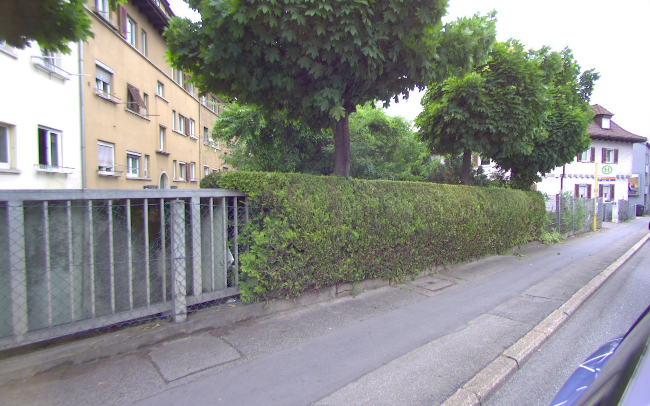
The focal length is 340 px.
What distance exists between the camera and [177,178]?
69.1 feet

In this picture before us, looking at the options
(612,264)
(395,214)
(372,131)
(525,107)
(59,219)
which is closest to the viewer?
(59,219)

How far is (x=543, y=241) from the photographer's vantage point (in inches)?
430

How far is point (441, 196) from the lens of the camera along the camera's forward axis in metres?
6.09

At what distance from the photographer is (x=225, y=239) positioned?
12.0ft

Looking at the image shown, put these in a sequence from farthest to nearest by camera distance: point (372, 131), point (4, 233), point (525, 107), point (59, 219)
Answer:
point (372, 131) > point (525, 107) > point (59, 219) > point (4, 233)

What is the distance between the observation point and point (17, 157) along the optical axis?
904cm

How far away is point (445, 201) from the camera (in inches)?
243

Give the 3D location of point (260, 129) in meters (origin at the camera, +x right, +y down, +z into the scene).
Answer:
(-2.07, -2.31, 11.61)

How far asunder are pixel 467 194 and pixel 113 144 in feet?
45.4

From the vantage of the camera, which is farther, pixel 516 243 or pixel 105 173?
pixel 105 173

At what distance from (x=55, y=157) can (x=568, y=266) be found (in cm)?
1467

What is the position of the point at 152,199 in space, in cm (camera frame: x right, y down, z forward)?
(-159, 0, 316)

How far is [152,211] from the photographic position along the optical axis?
3151 mm

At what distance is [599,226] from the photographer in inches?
662

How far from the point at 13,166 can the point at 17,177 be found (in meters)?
0.28

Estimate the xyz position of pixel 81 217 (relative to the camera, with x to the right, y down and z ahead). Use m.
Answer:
(-1.97, 0.15, 2.77)

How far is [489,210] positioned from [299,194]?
208 inches

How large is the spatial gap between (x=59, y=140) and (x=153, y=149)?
22.2 feet

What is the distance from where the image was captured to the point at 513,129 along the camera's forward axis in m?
6.97

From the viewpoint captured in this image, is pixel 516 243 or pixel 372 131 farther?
pixel 372 131

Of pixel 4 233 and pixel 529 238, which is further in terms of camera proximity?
pixel 529 238

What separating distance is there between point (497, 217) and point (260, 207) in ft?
20.3
